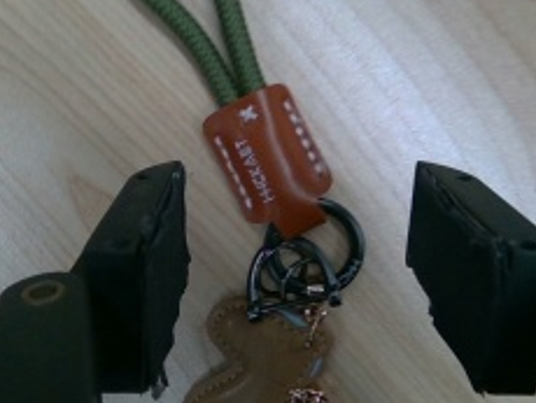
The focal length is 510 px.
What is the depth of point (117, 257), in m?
0.071
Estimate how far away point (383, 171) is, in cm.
14.5
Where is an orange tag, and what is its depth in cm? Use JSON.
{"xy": [257, 133], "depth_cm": 13.3}
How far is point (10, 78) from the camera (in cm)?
14.7
